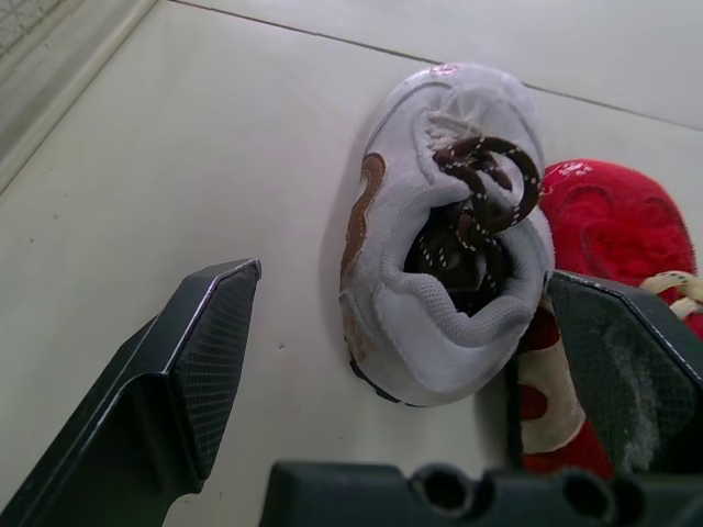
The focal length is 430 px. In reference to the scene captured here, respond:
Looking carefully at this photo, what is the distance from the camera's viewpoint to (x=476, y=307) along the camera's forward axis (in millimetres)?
112

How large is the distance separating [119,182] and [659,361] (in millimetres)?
167

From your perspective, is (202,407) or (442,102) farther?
(442,102)

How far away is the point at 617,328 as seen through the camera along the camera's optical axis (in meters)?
0.074

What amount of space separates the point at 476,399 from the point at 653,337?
0.258ft

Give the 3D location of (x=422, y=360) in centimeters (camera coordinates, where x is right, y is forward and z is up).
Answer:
(1.6, 10.4, -2.3)

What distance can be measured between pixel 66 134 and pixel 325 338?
127 millimetres

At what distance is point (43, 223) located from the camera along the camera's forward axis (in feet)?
0.472

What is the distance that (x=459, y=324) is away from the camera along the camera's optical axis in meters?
0.102

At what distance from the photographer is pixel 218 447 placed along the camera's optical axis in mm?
73

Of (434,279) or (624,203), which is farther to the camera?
(624,203)

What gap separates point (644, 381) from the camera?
67 millimetres

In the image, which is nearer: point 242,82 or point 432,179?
point 432,179

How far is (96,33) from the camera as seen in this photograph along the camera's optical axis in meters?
0.186

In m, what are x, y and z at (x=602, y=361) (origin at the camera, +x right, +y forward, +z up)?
(0.046, 0.078, -0.018)

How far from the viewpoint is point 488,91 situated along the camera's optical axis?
0.149 meters

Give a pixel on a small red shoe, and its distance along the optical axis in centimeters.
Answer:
(604, 219), 14.8 centimeters

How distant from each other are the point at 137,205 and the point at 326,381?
9.1 centimetres
